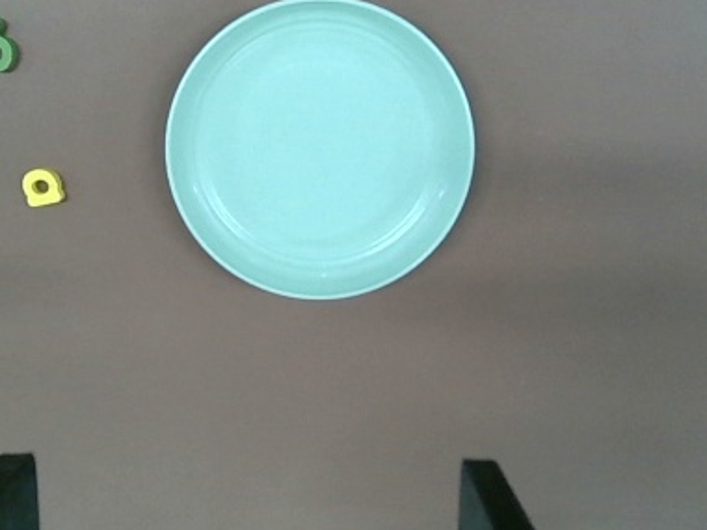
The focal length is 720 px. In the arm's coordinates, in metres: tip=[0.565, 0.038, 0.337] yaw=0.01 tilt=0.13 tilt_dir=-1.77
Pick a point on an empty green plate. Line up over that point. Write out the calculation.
Empty green plate: pixel (319, 145)
Going straight down, the gripper lands at: (294, 180)
Offset right in the picture ≈ 0.017 m
Offset up in the picture ≈ 0.024 m
Picture right, in the arm's axes = (cos(yaw), sin(yaw)) = (cos(0.01), sin(0.01)) = (1.000, 0.010)
Picture up, in the arm's axes = (-sin(yaw), cos(yaw)) = (-0.010, 1.000)
Move = offset right × picture right + offset up × picture up = 0.017 × (1.000, 0.010) + 0.024 × (-0.010, 1.000) = (0.017, 0.024) m
Target = tip + move = (0.565, 0.038) + (0.017, 0.024) = (0.582, 0.062) m
Distance to move = √(0.017² + 0.024²) = 0.029 m
Lined up already (within 0.02 m)? 0.029 ≥ 0.02, so no
